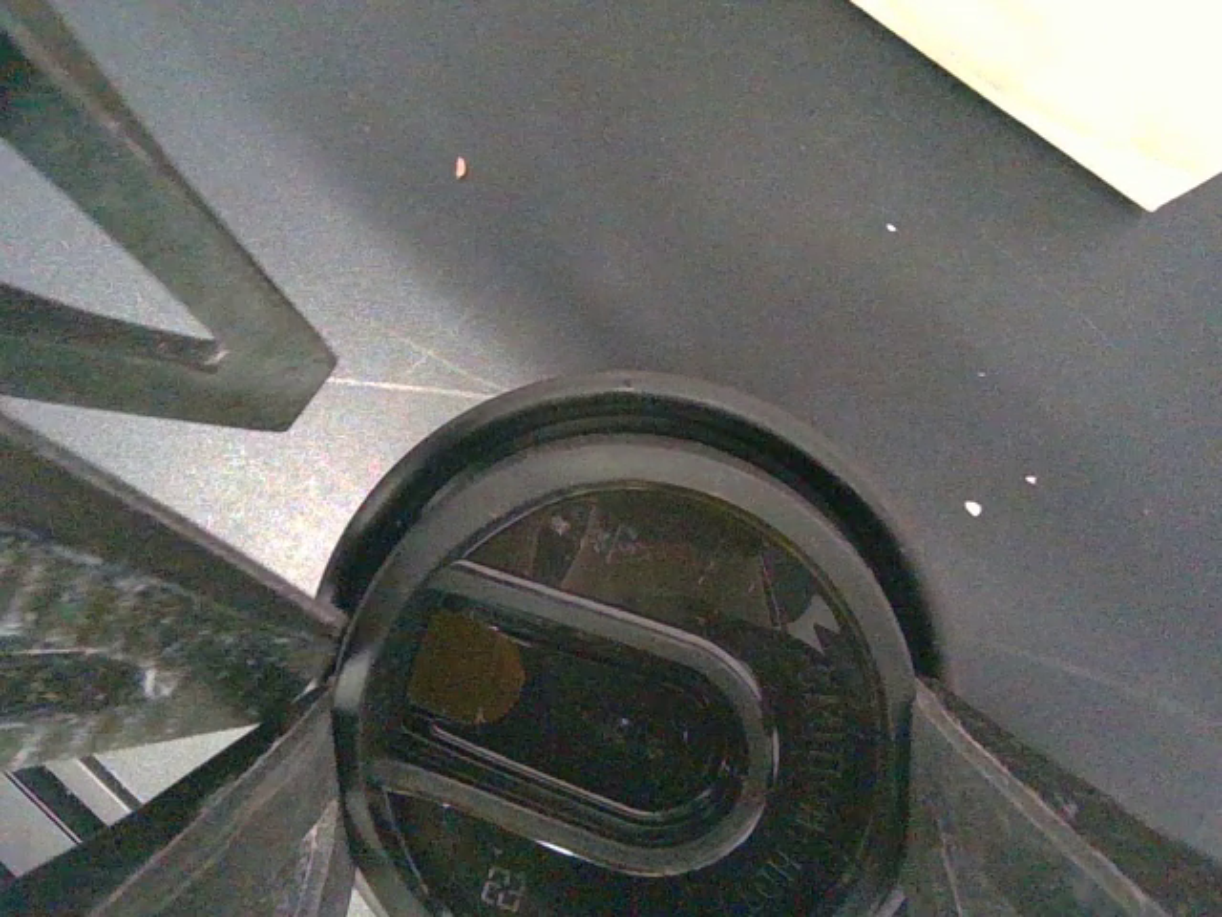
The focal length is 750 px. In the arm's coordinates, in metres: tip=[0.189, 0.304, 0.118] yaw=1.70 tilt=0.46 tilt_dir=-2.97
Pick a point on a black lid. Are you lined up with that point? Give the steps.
Black lid: at (631, 707)
Going straight down, the gripper lands at: (625, 721)
Error right in the picture ≈ 0.001 m
Error up in the picture ≈ 0.004 m
Picture right, in the arm's axes = (cos(yaw), sin(yaw)) = (cos(1.70), sin(1.70)) = (-0.129, 0.992)
Picture up, in the arm's axes = (-sin(yaw), cos(yaw)) = (-0.992, -0.129)
Move = error right * picture right + error up * picture up = 0.001 * (-0.129, 0.992) + 0.004 * (-0.992, -0.129) = (-0.004, 0.000) m
Goal = tip + move = (0.189, 0.304) + (-0.004, 0.000) = (0.185, 0.304) m
Distance to move = sqrt((-0.004)^2 + 0.000^2) = 0.004 m
Lined up (within 0.02 m)? 0.004 < 0.02, so yes
